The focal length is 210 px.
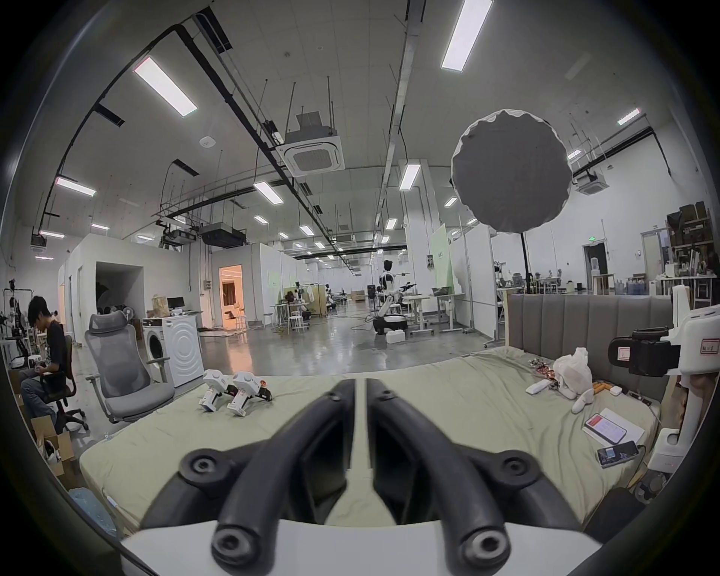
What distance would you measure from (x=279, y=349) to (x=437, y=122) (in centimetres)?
661.0

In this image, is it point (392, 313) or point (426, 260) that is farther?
point (426, 260)

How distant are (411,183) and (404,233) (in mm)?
3120

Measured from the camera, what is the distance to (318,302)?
288.72 inches

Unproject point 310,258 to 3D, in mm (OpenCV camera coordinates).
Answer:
(-1860, -1121, 7680)

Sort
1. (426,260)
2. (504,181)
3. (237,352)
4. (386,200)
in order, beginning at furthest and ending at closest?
(386,200), (426,260), (237,352), (504,181)

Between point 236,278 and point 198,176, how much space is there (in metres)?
3.887

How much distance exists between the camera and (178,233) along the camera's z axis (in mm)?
5281

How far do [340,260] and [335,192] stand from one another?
2.618 meters

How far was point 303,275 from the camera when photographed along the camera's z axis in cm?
767.6

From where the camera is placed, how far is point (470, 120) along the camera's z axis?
3892mm

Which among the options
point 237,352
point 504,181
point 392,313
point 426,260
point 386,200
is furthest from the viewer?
point 386,200

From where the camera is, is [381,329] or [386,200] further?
[386,200]

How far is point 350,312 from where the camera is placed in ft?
23.863

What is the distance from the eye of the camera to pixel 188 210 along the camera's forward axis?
14.788 ft

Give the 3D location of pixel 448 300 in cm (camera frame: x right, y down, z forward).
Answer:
(188.7, 26.9, 432.1)

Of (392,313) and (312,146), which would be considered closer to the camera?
(312,146)

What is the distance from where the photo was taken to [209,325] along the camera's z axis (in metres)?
6.289

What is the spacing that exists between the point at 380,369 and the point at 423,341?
126.0 cm

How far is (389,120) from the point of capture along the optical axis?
4.280 m

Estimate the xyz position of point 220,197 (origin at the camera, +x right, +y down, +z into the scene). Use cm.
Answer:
(-368.6, -241.1, 448.6)

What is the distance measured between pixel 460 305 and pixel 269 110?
19.966 feet

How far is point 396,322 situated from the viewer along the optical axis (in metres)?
4.175
